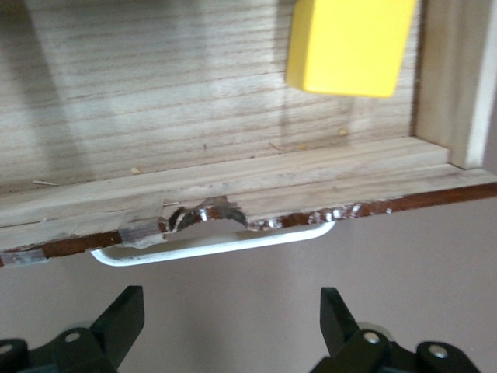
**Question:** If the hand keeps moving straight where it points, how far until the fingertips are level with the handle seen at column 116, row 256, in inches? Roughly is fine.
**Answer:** ~2 inches.

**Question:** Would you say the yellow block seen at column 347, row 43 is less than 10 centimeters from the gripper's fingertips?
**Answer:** No.

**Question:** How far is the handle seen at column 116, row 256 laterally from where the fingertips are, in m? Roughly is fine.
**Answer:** Left 0.09 meters.

